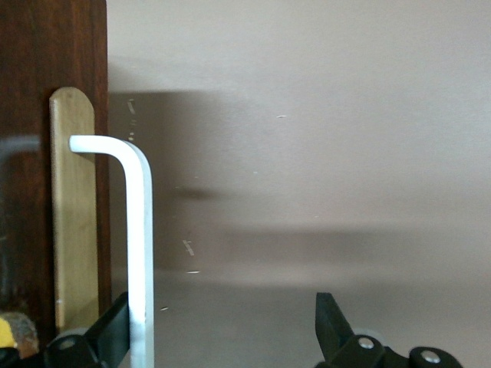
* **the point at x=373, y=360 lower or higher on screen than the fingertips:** lower
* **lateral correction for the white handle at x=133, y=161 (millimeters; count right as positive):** -39
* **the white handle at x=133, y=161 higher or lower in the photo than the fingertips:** higher
